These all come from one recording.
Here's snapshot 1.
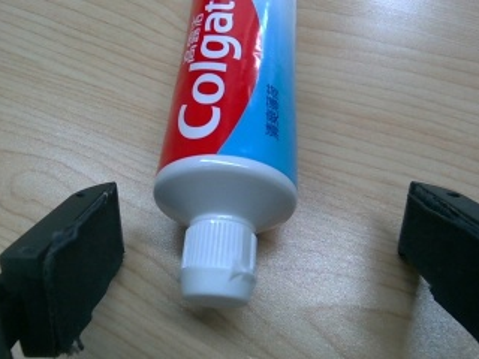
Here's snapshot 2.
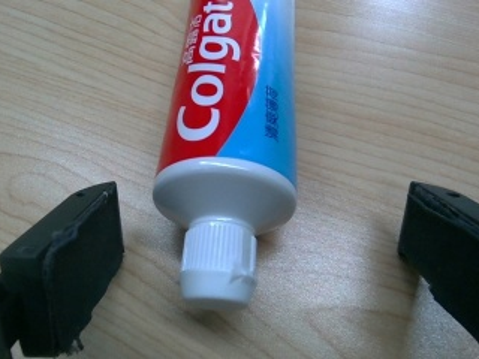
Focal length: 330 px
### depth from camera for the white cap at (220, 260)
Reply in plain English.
Depth: 2.8 inches.

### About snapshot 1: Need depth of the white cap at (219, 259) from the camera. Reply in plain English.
2.8 inches or so.

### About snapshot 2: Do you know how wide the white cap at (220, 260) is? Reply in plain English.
The white cap at (220, 260): about 0.7 inches.

